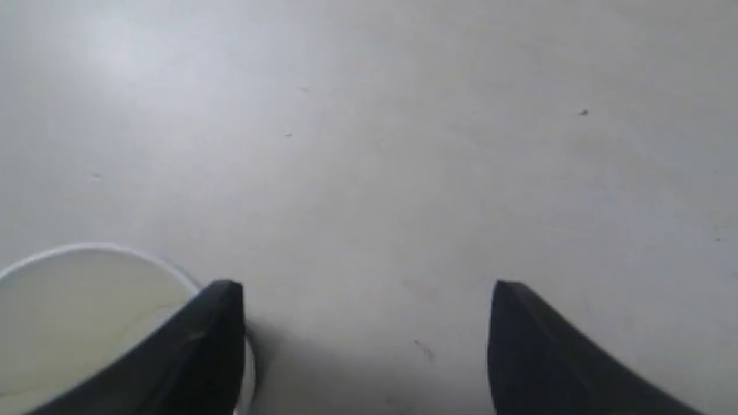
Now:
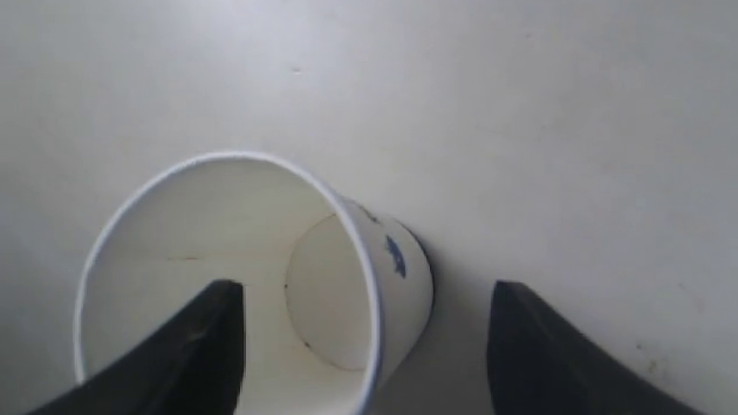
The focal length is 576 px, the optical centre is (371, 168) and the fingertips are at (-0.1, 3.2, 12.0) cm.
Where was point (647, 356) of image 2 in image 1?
[396, 409]
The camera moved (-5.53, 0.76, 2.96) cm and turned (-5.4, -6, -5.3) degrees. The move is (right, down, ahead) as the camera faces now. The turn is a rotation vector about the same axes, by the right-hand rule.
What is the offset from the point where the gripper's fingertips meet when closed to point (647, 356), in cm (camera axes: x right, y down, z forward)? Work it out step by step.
Same point in image 1: (396, 409)
Lens distortion: small
With the camera's turn undone = (396, 409) rotated by (5.4, 6, 5.3) degrees = (436, 353)
Shift in x = 436 - 647 = -211 px
Pixels from centre = 436 - 371 = 65 px
Depth = (focal length * move right - pixels from centre * move ahead) / shift = (576 * (-5.53) - 65 * 2.96) / (-211) = (-3185.28 - 192.4) / (-211) = -3377.68 / (-211) = 16.0 cm
Right of the camera = (x - centre x) * depth / focal length = (647 - 371) * 16.0 / 576 = 7.7 cm
Down from the camera = (y - centre y) * depth / focal length = (356 - 168) * 16.0 / 576 = 5.2 cm
From the fingertips = (right, down, depth) - fingertips = (7.7, 5.2, 16.0) - (-0.1, 3.2, 12.0) = (7.8, 2.0, 4.0) cm
Would the fingertips close on that exact spot? no
